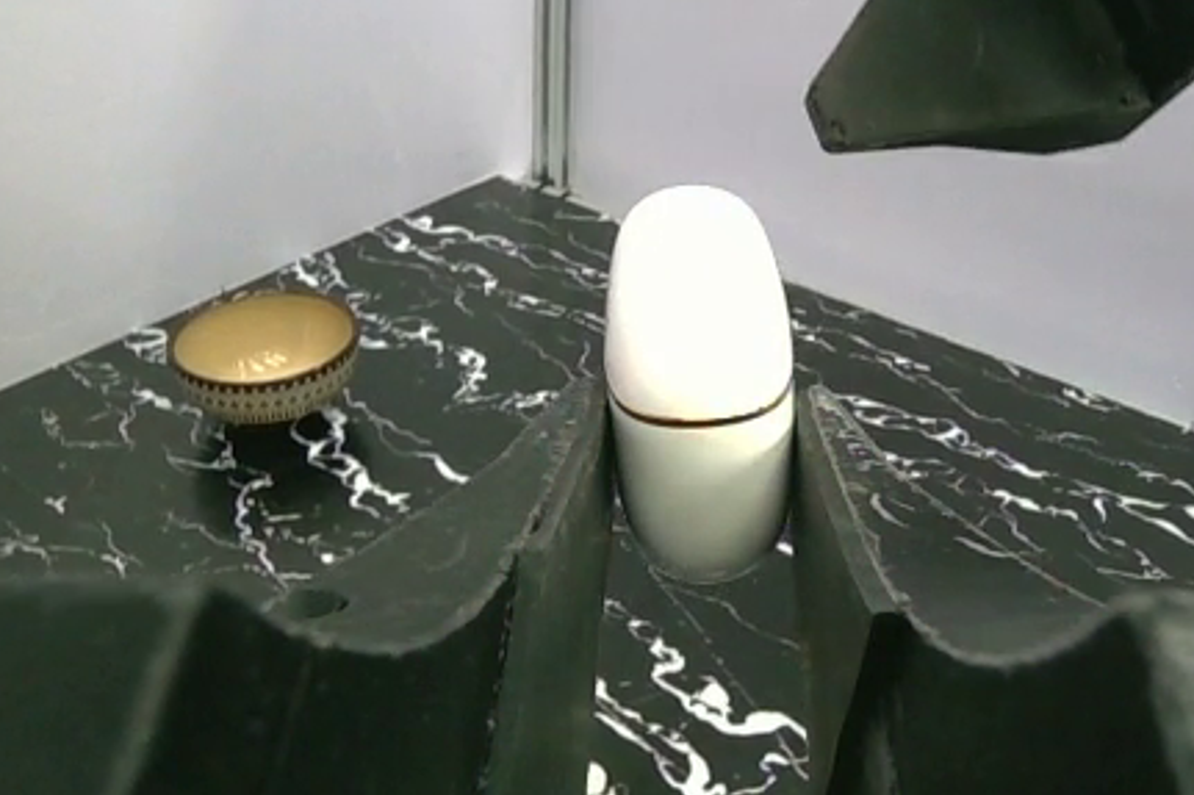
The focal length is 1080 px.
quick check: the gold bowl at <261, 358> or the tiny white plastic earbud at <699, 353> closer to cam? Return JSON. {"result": "tiny white plastic earbud"}
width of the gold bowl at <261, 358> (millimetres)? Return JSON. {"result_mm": 107}
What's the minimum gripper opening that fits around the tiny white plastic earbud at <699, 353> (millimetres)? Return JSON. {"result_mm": 21}
